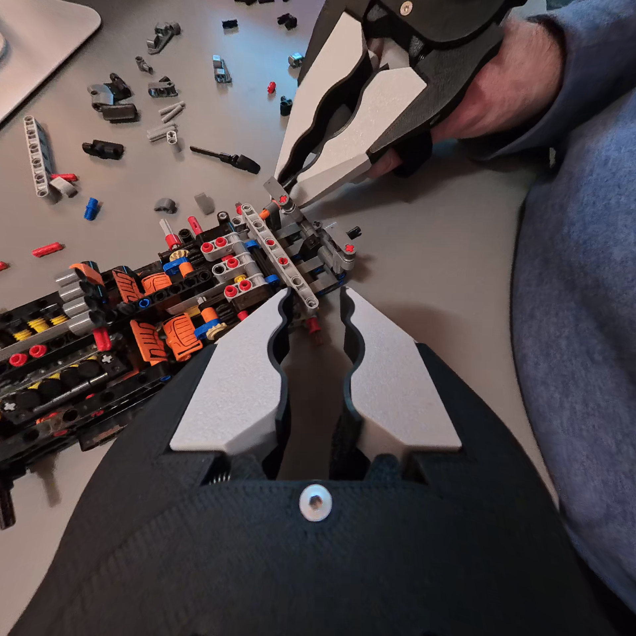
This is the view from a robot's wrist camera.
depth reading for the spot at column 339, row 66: 14.6 centimetres
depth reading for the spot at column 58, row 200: 19.3 centimetres
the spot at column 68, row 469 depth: 13.6 centimetres
